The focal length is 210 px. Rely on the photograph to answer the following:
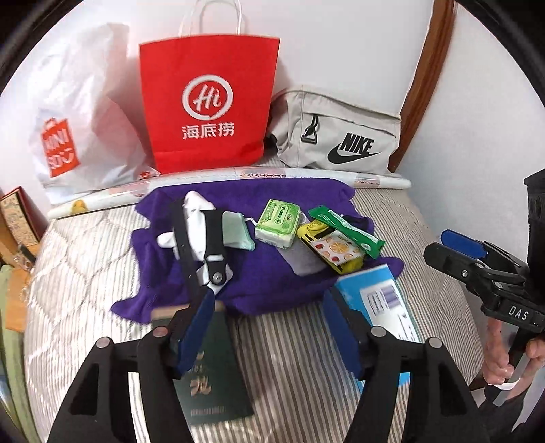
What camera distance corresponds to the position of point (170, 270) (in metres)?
0.256

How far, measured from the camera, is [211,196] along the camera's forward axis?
1.094 feet

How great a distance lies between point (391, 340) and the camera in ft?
0.217

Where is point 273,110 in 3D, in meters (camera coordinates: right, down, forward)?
(0.009, -0.278, 0.400)

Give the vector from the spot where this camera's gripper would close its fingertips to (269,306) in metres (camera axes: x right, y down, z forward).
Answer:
(0.001, 0.047, 0.104)

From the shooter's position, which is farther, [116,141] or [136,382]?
[116,141]

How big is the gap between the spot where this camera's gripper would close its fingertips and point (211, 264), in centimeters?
12.0

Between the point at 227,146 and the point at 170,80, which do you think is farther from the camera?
the point at 227,146

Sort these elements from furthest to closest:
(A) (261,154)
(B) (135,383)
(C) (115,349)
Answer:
(A) (261,154) > (B) (135,383) > (C) (115,349)

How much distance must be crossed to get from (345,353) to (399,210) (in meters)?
0.480

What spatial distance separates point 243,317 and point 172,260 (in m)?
0.122

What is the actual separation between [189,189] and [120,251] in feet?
0.501

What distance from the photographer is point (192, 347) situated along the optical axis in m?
0.076

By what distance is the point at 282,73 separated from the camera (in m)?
0.370

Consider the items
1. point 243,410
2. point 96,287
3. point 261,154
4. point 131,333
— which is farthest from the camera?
point 261,154

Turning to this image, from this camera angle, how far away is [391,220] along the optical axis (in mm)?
412

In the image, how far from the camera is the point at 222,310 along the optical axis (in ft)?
0.628

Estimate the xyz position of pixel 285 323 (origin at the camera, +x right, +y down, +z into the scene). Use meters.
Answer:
(0.022, 0.111, 0.252)

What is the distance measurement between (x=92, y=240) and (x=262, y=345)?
0.324m

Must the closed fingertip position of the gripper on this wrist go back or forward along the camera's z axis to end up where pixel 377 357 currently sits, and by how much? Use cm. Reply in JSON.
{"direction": "back", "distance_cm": 7.0}

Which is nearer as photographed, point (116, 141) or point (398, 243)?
point (116, 141)

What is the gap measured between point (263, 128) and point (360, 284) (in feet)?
1.052

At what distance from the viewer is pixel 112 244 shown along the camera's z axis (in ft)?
0.891

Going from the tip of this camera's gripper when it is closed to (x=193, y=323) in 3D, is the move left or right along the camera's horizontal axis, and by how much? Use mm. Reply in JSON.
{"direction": "left", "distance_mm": 33}

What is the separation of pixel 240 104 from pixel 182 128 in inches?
4.44

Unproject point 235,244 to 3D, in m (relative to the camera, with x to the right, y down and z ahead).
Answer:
(-0.046, 0.011, 0.284)

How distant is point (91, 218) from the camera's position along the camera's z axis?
0.288 m
